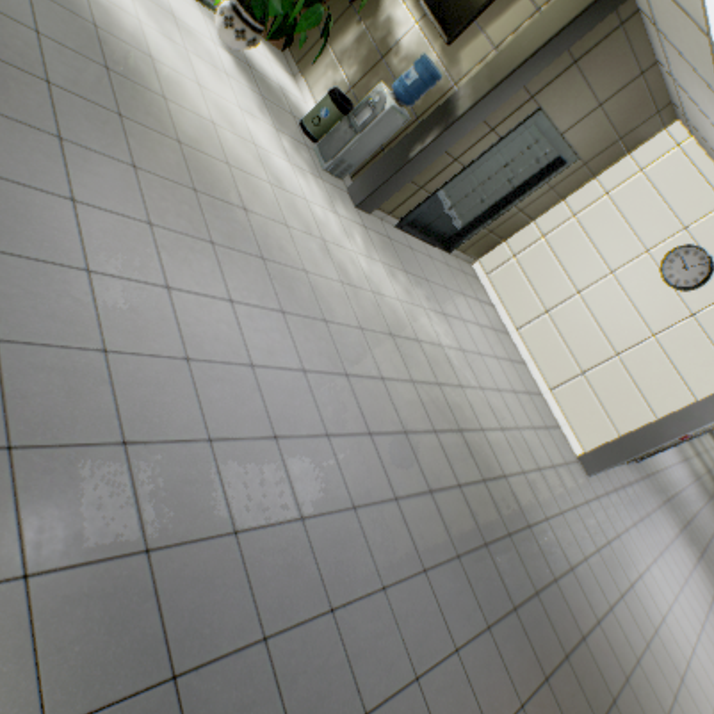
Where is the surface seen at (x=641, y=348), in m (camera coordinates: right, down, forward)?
(3.69, -0.13, 7.44)

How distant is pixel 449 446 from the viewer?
514 centimetres

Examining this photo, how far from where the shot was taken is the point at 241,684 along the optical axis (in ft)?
8.23

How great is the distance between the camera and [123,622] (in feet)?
7.43

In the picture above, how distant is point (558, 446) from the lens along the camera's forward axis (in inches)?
293

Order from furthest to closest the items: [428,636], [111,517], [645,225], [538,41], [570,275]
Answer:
[570,275]
[645,225]
[538,41]
[428,636]
[111,517]

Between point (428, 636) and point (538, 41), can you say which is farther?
point (538, 41)

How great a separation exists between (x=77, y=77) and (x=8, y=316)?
2.17 m

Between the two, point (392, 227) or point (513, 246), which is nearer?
point (392, 227)

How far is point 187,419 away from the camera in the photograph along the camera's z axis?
3020 millimetres

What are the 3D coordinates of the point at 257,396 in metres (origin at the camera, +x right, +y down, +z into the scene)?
(-0.62, 0.23, 3.53)

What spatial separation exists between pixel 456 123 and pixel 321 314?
8.84 ft

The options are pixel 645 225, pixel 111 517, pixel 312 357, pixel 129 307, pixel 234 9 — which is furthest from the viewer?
pixel 645 225

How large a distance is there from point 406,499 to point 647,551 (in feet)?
17.8

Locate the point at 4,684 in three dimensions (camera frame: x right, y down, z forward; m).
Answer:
(-1.15, 1.06, 1.89)

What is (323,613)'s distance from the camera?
3055 millimetres

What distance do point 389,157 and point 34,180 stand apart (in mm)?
3997

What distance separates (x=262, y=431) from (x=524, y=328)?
5878mm

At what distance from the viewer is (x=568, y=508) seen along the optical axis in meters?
6.56

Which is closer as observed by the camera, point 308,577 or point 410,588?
point 308,577

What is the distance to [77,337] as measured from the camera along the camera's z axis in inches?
108

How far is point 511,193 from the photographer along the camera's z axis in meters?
7.64

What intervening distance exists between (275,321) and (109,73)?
7.29 feet
